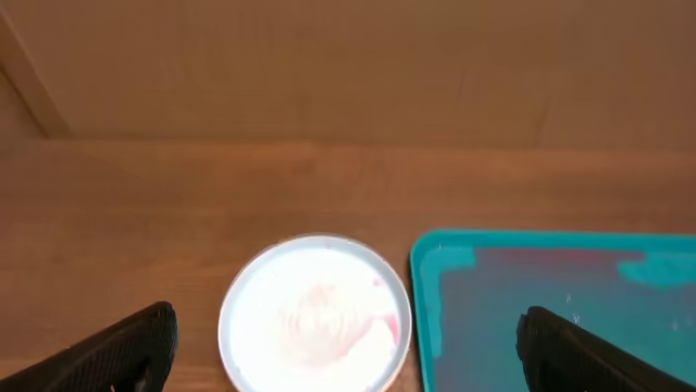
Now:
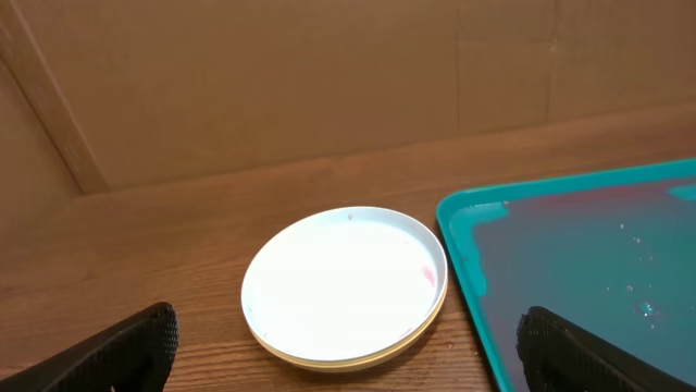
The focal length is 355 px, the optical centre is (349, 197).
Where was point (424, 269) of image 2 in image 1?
[389, 318]
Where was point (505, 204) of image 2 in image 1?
[475, 250]
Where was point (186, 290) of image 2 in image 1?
[161, 296]
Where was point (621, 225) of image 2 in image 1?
[569, 298]
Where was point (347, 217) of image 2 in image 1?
[325, 245]
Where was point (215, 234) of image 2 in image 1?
[191, 228]
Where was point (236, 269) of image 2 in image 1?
[212, 280]
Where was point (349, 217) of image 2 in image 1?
[327, 246]
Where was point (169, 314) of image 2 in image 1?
on the gripper
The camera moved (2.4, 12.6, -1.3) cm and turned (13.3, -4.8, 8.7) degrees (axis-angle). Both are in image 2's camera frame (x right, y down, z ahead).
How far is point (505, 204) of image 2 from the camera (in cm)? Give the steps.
Same point in image 1: (475, 250)
Lens distortion: small
Without the rotation = (475, 250) rotated by (-13.3, 4.8, -8.7) degrees = (532, 318)
Parallax in y = 318 − 204 = 114 px
Pixels from centre = 318 − 197 = 121 px
Depth = (focal length × move down − pixels from centre × move ahead) / parallax = (355 × 12.6 − 121 × (-1.3)) / 114 = (4473 − (-157.3)) / 114 = 4630.3 / 114 = 40.6 cm
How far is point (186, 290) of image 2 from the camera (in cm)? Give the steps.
Same point in image 1: (161, 296)
Lens distortion: small
Without the rotation = (161, 296) rotated by (-13.3, 4.8, -8.7) degrees = (204, 415)
Parallax in y = 415 − 290 = 125 px
Pixels from centre = 415 − 197 = 218 px
Depth = (focal length × move down − pixels from centre × move ahead) / parallax = (355 × 12.6 − 218 × (-1.3)) / 125 = (4473 − (-283.4)) / 125 = 4756.4 / 125 = 38.1 cm
